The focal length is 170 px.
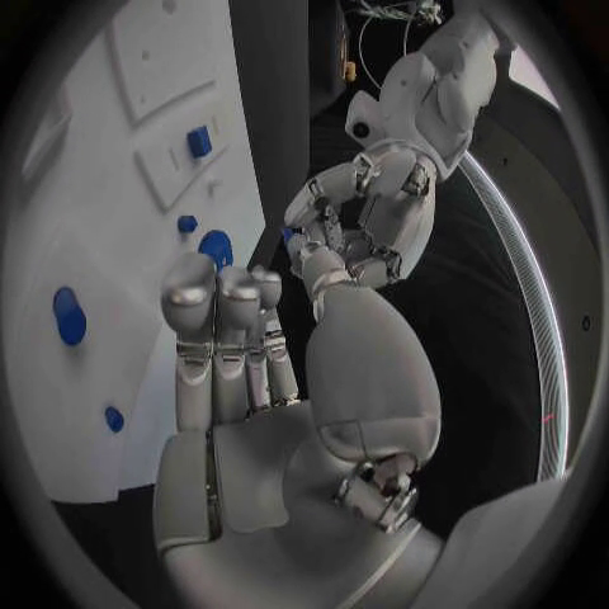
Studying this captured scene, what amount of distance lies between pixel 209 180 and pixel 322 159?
1.355 meters

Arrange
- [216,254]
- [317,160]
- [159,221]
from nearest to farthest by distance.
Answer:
[159,221] → [216,254] → [317,160]

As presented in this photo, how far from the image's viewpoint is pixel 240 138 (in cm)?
18.6

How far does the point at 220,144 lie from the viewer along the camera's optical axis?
5.92 inches

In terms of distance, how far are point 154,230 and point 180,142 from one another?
0.067 metres

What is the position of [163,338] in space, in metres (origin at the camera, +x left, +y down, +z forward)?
(0.142, 0.029, 0.140)

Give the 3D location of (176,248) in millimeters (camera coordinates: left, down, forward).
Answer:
(124, -44, 141)

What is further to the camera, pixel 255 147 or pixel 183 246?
pixel 255 147

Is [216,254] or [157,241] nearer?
[157,241]

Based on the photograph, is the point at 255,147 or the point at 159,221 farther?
the point at 255,147

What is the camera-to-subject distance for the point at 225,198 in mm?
196

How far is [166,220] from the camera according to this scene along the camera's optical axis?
0.395ft

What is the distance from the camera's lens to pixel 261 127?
23.6 centimetres

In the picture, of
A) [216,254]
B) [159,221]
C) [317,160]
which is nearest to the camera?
[159,221]

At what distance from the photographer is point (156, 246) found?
0.117m

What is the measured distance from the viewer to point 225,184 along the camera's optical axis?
0.616 ft

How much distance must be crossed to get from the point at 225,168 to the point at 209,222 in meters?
0.061

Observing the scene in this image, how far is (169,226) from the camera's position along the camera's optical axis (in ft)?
0.411

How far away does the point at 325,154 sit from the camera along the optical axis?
1.232m

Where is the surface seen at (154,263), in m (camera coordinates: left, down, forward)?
(0.132, -0.029, 0.118)

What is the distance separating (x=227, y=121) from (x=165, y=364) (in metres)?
0.237

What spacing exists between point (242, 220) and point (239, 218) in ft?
0.038

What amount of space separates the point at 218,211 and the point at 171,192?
80 millimetres
